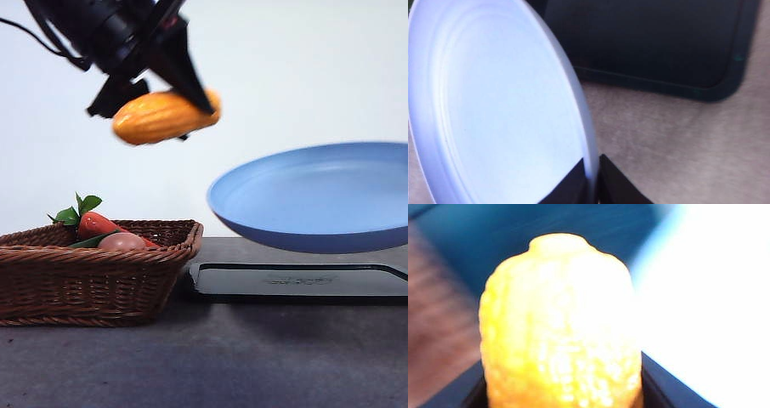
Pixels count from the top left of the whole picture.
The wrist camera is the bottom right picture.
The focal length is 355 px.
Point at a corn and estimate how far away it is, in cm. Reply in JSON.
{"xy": [561, 350], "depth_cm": 7.9}
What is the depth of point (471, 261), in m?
0.29
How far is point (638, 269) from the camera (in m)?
0.37
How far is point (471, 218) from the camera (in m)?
0.31
